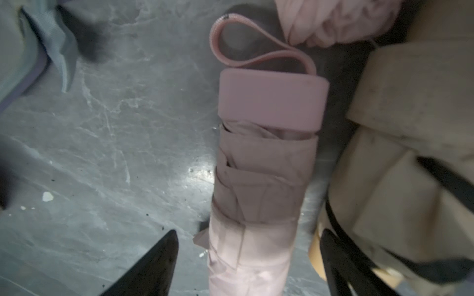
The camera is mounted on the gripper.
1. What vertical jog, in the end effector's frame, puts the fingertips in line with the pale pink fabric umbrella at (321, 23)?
3.9 in up
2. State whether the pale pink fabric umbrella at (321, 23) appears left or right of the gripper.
Right
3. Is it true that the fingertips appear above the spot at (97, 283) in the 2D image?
Yes
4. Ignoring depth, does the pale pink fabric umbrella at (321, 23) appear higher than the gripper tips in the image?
Yes
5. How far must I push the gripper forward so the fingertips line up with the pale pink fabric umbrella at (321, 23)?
0.6 in
